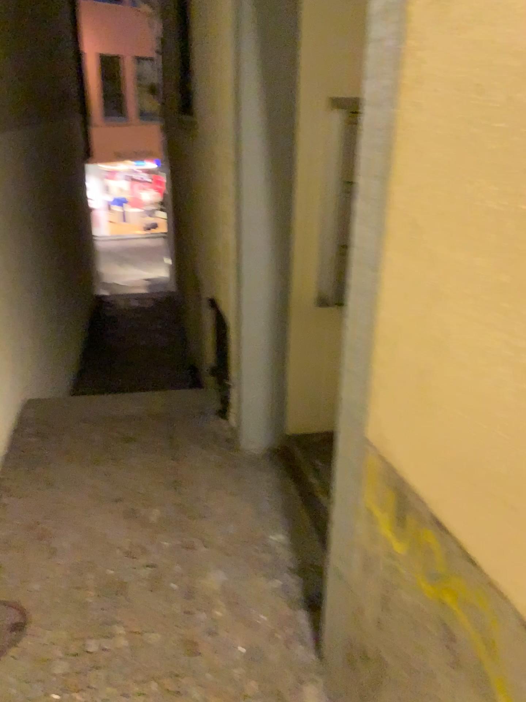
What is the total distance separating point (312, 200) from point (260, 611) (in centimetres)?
187

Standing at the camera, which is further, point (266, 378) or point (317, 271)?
point (266, 378)

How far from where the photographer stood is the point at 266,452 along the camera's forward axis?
3359mm

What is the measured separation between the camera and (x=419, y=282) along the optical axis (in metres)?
1.11

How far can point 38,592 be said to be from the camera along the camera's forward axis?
7.85ft

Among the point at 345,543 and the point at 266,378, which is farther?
the point at 266,378

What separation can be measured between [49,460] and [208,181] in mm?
1803

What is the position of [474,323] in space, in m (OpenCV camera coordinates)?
(0.34, -0.03, 0.93)

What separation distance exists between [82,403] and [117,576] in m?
1.64

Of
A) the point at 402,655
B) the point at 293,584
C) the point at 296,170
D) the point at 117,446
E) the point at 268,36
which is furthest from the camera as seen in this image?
the point at 117,446

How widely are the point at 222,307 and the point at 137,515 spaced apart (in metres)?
1.24

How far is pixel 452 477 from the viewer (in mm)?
1021

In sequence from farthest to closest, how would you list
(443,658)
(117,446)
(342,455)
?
(117,446) > (342,455) > (443,658)

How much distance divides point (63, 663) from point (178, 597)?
480 millimetres

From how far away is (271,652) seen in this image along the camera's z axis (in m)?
2.12

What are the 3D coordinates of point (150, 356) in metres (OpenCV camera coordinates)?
(-0.87, 0.10, 4.55)

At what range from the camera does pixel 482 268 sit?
89 centimetres

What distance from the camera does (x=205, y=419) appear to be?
12.2 ft

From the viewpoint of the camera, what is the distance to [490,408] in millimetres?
904

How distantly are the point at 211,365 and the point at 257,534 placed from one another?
1.69m

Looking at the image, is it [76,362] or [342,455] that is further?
[76,362]

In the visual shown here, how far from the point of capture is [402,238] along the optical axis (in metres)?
1.17

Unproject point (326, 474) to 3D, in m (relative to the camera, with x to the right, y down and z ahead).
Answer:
(0.32, 0.66, 2.95)
